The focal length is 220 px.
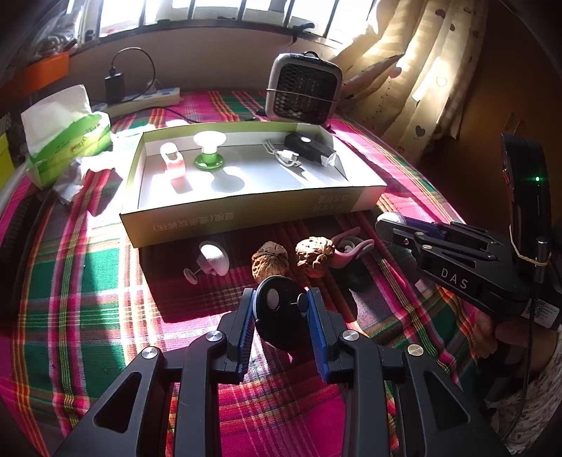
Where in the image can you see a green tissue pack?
[67, 137]

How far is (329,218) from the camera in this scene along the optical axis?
0.678 ft

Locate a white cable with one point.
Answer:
[285,156]

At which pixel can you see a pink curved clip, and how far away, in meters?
[348,250], 0.164 meters

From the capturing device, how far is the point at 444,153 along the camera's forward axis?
2.392ft

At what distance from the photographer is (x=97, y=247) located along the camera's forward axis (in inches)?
5.18

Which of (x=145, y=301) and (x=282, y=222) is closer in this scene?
(x=145, y=301)

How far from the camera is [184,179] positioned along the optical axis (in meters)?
0.197

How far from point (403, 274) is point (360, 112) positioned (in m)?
0.748

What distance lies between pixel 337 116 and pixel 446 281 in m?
0.511

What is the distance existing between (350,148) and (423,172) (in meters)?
0.773

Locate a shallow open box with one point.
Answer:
(246, 218)

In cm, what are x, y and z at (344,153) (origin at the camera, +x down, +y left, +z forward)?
(-10.9, -8.0, 25.1)

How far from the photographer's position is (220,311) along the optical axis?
0.129 meters

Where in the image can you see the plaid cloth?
(88,281)

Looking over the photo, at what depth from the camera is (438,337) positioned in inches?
5.58

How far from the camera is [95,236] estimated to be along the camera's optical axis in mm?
137

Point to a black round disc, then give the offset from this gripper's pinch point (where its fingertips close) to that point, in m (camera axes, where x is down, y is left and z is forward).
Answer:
(281,316), offset (0.005, -0.001, -0.025)

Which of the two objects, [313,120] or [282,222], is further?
[313,120]

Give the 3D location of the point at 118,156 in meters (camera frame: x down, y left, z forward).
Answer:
(-0.107, 0.211, 0.208)

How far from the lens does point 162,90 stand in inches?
13.62

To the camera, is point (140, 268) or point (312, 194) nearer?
point (140, 268)

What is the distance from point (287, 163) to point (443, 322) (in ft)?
0.803
